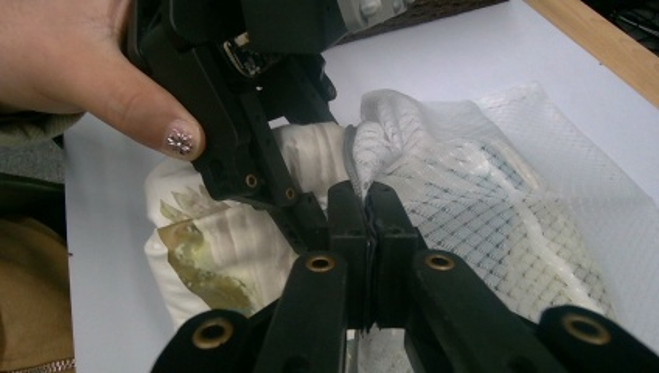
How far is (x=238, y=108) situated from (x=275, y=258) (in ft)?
0.255

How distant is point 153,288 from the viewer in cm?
22.2

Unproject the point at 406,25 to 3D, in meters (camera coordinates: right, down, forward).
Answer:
(0.083, -0.172, 0.360)

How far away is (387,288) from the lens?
0.080 meters

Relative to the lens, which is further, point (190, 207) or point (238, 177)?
point (190, 207)

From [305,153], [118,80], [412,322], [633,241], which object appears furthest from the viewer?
[633,241]

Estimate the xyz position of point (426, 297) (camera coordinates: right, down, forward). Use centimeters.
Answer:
(1.8, 2.1, 6.3)

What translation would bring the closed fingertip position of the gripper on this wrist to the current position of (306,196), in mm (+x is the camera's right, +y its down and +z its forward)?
(-19, -2, 38)

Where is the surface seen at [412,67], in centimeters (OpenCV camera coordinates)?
(8.3, -11.7, 33.3)

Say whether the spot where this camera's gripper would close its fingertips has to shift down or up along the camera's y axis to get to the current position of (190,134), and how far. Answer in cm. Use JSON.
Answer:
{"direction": "up", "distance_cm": 2.5}

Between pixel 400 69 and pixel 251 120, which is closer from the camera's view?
pixel 251 120

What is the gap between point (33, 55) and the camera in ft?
0.383

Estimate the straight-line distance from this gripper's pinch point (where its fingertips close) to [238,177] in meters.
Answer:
0.048

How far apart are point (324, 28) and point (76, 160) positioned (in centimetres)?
26.0

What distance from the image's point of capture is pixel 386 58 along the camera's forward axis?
339 millimetres

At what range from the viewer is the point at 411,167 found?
19.4cm

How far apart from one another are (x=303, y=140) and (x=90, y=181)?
7.97 inches

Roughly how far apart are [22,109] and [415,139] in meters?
0.188

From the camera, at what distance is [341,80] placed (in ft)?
1.055

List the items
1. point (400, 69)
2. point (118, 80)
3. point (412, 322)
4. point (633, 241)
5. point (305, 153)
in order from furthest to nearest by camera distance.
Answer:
point (400, 69) → point (633, 241) → point (305, 153) → point (118, 80) → point (412, 322)

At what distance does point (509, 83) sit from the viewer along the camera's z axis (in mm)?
325

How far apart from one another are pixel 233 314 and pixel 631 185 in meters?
0.330

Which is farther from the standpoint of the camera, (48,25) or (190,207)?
(190,207)

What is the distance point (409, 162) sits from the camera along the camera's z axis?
194 mm

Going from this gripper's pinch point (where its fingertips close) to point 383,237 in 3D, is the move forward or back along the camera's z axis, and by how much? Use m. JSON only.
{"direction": "back", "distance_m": 0.034}

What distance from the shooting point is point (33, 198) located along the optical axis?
0.335m
